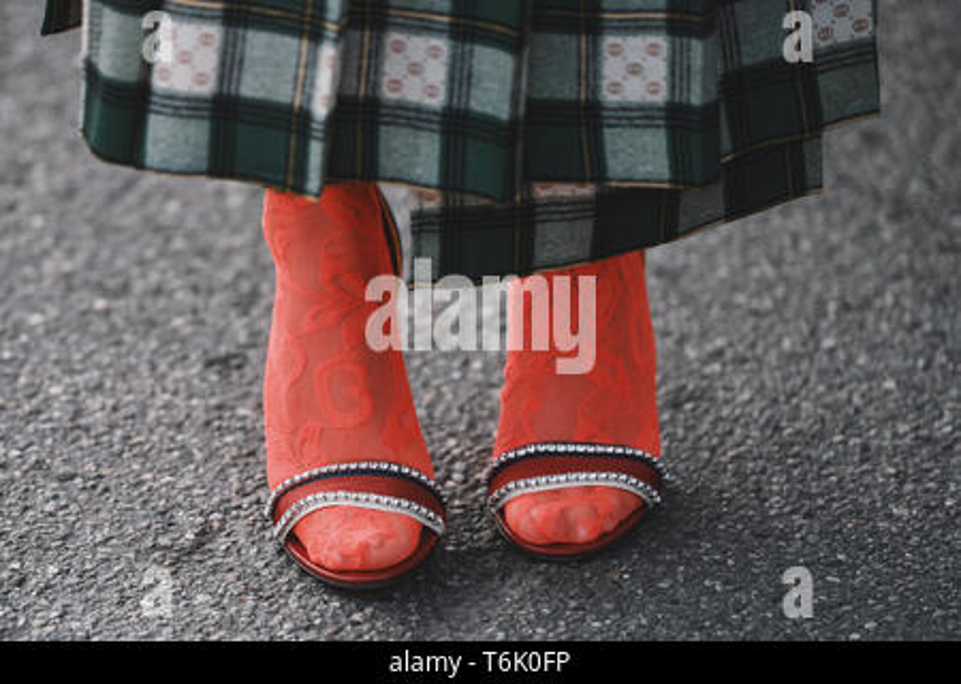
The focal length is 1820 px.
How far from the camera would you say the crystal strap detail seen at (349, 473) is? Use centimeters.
93.2 centimeters or so.
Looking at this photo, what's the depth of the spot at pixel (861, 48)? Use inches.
Its depth is about 34.8 inches.
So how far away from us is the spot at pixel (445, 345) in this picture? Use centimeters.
About 117.8 centimeters from the camera.
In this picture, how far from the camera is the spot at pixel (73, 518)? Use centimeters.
Somewhere near 98.0 centimeters.
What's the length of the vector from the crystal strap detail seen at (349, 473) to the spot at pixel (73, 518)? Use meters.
I get 0.161 meters.
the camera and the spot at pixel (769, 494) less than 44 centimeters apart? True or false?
False.
